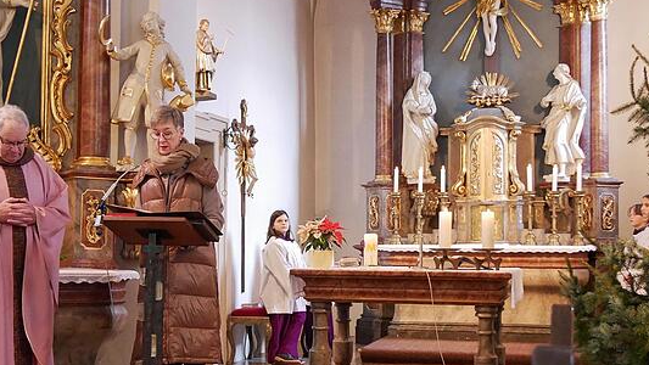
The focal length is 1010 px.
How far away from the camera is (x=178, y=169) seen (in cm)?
534

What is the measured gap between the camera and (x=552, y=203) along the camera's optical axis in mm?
12745

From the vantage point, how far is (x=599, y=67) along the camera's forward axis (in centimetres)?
1298

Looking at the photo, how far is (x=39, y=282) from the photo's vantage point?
541cm

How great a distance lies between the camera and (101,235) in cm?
698

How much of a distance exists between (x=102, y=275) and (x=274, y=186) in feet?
22.3

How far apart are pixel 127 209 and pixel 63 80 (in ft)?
8.80

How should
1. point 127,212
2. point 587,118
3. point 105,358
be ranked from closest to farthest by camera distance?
point 127,212 → point 105,358 → point 587,118

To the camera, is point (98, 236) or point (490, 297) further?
point (98, 236)

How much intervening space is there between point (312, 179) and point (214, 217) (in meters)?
9.39

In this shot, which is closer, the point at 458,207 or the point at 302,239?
the point at 302,239

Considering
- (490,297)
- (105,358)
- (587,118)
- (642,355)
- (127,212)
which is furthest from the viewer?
(587,118)

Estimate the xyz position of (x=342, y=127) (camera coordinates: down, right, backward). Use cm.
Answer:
(-80, 27, -1473)

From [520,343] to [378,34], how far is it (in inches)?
212

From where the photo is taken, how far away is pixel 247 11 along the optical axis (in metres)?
12.1

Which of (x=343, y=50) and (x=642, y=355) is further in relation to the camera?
(x=343, y=50)

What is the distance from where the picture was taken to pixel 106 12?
714cm

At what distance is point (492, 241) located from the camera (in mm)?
6566

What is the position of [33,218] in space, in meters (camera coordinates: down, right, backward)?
(0.19, -1.55, -5.40)

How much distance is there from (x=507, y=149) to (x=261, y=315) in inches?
167

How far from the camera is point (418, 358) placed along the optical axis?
8.89 metres

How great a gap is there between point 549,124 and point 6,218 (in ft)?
29.4

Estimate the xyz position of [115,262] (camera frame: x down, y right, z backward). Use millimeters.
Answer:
(546, -1434, -6927)
